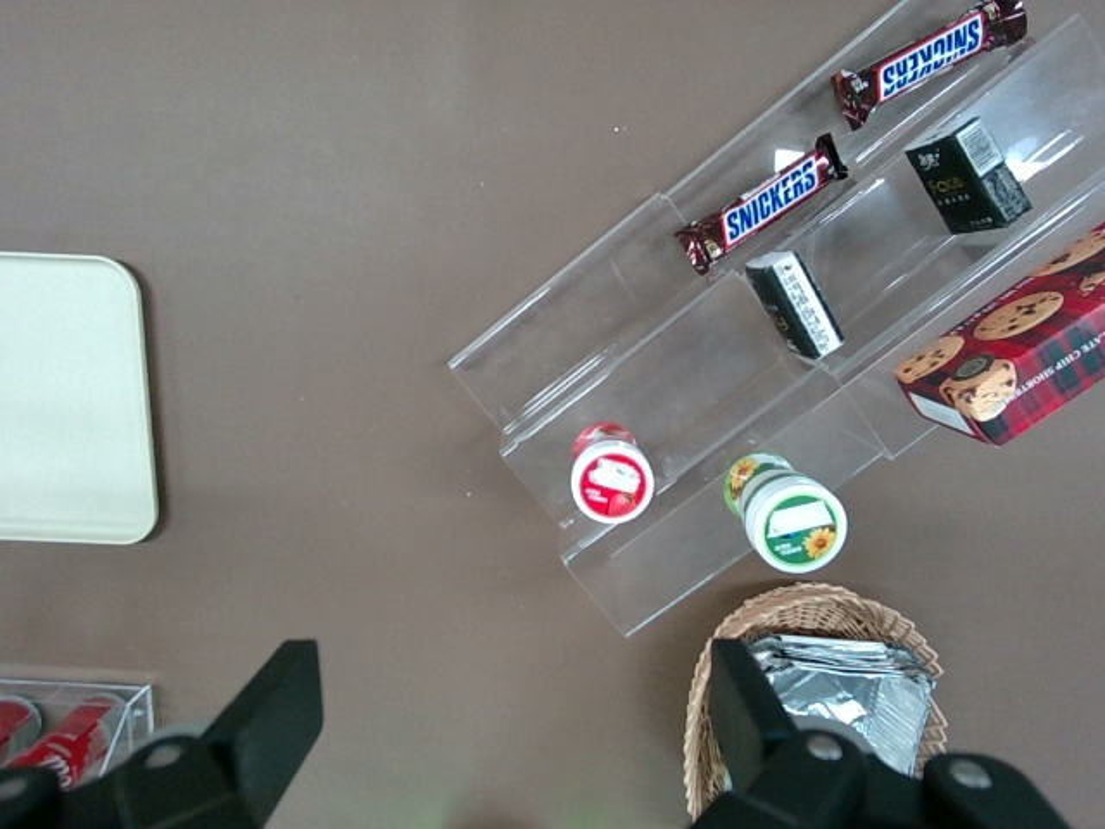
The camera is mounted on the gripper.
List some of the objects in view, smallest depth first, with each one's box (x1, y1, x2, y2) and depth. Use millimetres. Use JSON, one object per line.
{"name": "white round container", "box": [725, 454, 848, 573], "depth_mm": 372}
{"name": "white round container", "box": [570, 423, 654, 525], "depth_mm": 406}
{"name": "chocolate bar", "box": [675, 133, 848, 275], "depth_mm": 506}
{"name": "silver foil packet", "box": [749, 636, 936, 775], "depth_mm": 581}
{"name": "clear plastic tray", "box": [452, 16, 1105, 634], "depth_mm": 604}
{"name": "wicker basket", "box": [684, 582, 948, 819], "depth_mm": 623}

